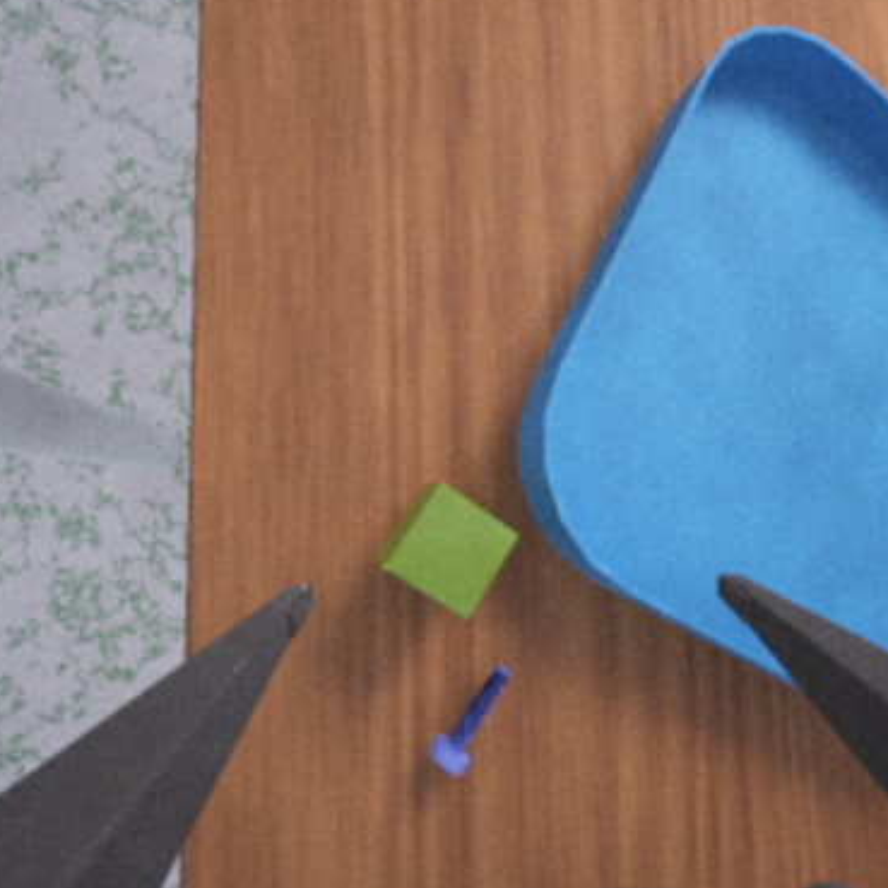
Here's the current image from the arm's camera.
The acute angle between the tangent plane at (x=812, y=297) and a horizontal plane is 0 deg.
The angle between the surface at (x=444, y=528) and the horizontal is 0 deg.
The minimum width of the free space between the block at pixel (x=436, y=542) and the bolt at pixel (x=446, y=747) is 31 mm.
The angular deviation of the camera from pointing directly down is 13 deg.
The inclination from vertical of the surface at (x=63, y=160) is 90 deg.
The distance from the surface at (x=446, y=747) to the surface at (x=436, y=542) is 81 mm.
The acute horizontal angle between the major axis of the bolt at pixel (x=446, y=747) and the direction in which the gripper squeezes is 51 deg.
